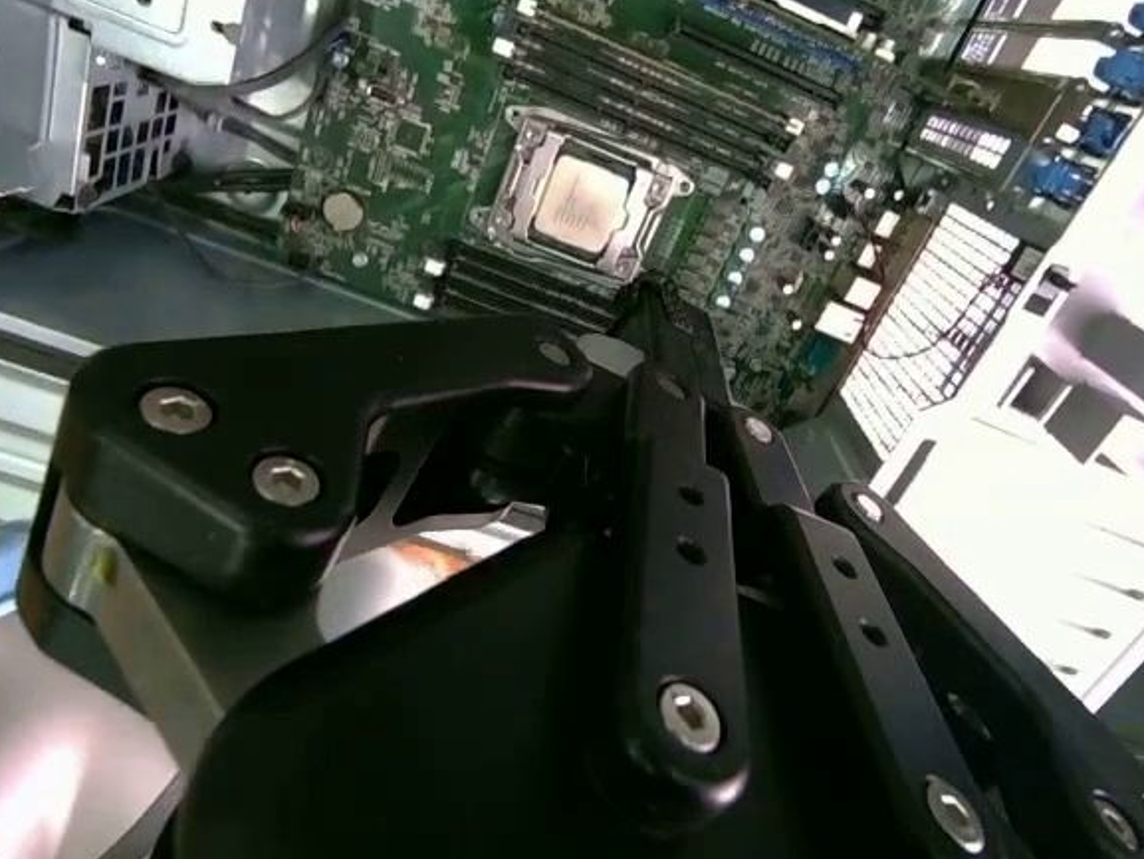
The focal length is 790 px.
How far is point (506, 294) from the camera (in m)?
0.434
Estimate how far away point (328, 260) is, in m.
0.427
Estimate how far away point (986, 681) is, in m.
0.096
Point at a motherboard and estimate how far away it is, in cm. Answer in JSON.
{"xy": [579, 102], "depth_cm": 38.9}
